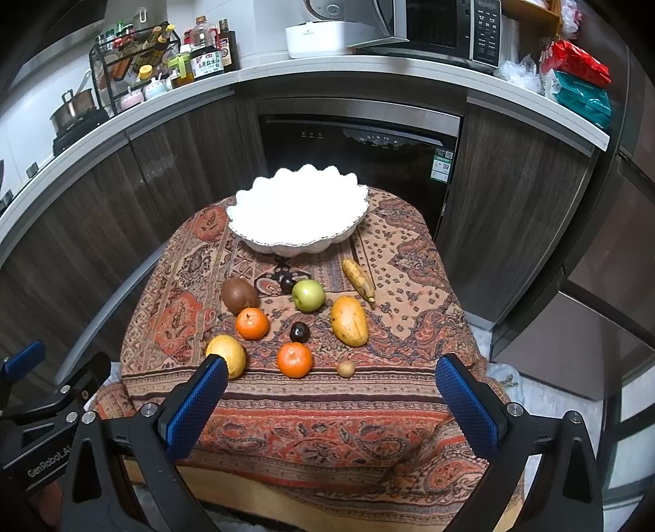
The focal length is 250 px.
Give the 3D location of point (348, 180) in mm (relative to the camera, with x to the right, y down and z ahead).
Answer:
(40, -223, 526)

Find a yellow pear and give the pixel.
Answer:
(227, 354)

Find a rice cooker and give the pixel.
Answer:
[323,29]

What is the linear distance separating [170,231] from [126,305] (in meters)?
0.25

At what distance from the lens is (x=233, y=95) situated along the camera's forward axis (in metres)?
0.57

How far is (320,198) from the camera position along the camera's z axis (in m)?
0.55

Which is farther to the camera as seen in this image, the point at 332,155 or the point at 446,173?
the point at 332,155

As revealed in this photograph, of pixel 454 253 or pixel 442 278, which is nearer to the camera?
pixel 442 278

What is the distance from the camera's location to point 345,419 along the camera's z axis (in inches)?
10.85

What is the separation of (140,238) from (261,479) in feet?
2.04

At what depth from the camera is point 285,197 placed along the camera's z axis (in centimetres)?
56.2

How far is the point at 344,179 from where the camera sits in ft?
1.75

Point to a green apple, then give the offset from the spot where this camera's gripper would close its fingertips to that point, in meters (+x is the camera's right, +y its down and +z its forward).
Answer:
[308, 295], offset (-0.033, -0.017, 0.233)

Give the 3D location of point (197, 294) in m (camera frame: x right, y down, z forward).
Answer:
(-0.244, 0.023, 0.416)

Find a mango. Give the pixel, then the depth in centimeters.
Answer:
(349,321), 33.6 centimeters

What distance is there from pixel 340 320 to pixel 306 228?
0.24m

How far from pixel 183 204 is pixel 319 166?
41.9 centimetres

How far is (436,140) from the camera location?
0.48 meters

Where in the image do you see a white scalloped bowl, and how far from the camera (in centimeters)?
[298, 216], 53.5 centimeters

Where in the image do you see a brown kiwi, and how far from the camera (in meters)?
(238,295), 0.358 meters

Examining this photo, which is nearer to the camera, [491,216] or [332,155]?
[491,216]

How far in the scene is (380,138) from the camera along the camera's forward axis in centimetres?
54.4

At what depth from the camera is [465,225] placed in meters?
0.59
